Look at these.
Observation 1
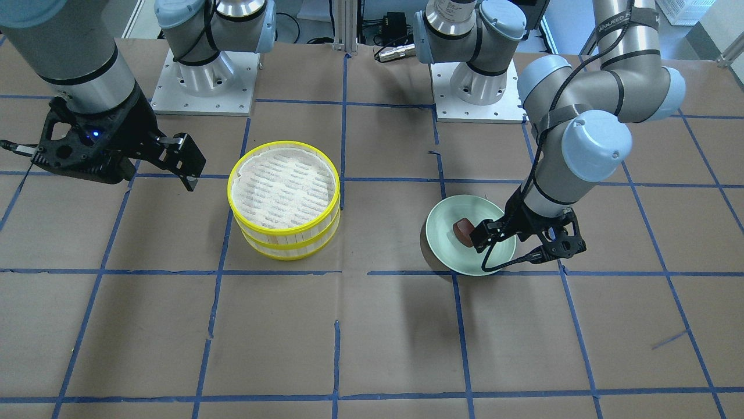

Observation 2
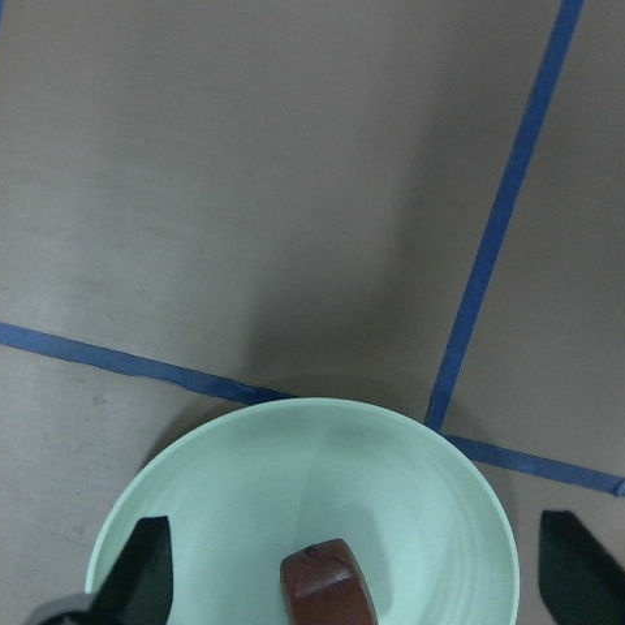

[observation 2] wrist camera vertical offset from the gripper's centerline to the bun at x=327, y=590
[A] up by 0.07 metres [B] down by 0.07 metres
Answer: [B]
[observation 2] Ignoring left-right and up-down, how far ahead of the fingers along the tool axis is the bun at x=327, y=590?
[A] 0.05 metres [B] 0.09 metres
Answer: [B]
